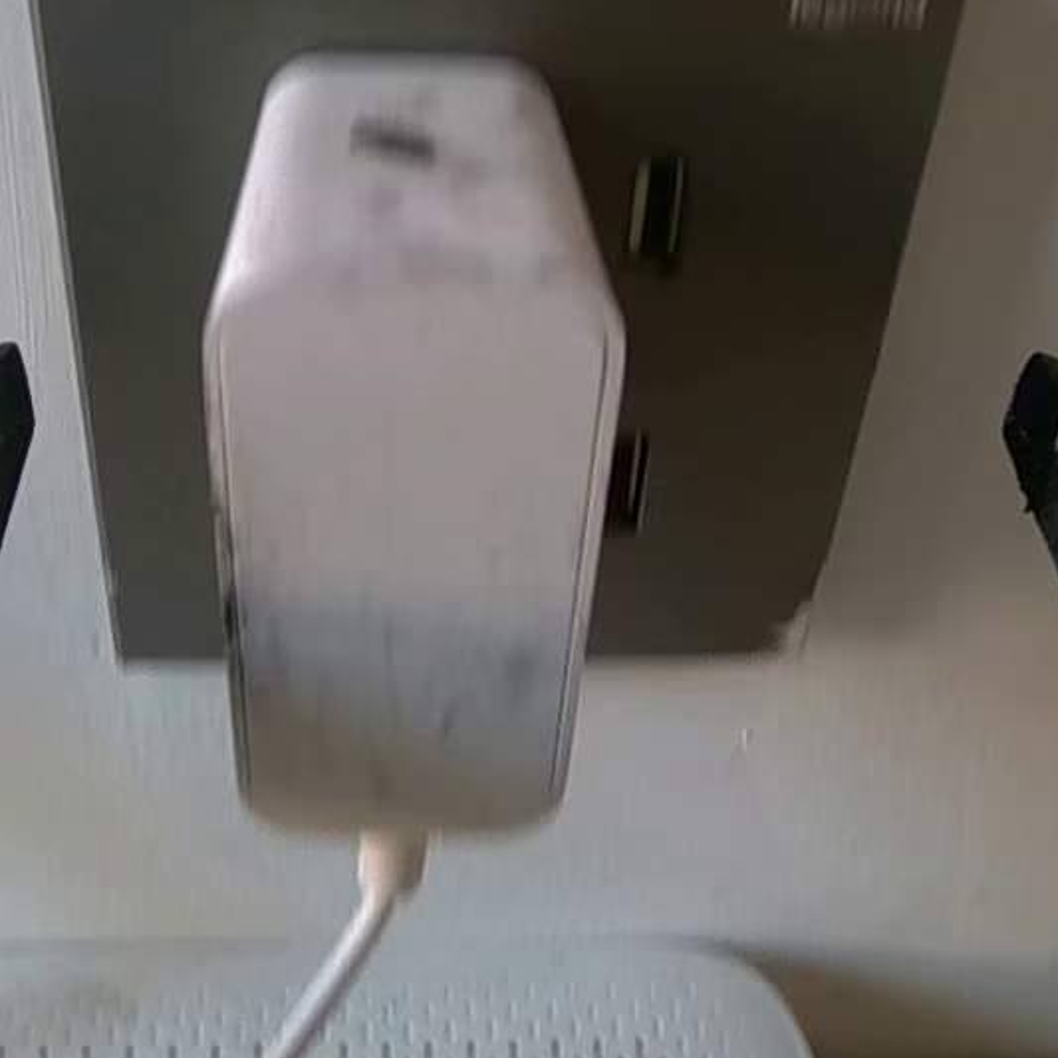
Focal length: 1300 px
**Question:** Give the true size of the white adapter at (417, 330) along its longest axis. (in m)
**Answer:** 0.070 m

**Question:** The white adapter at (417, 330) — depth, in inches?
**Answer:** 3.4 in

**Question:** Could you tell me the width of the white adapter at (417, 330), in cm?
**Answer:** 2.9 cm

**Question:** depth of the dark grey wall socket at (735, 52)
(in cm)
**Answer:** 12.5 cm

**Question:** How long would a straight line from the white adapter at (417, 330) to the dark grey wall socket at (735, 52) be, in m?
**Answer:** 0.058 m

